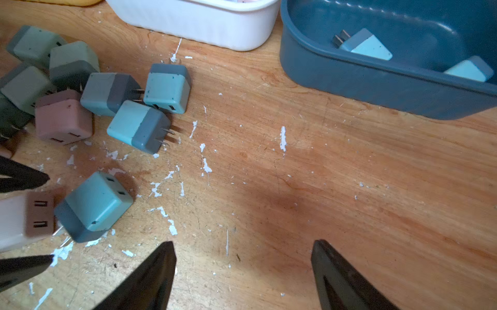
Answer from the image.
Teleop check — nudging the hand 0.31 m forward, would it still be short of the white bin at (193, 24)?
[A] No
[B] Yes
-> [A]
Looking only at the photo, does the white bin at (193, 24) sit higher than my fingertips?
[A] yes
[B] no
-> [A]
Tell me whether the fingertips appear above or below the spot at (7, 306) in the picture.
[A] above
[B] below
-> [A]
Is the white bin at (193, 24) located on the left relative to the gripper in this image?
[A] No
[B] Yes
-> [B]
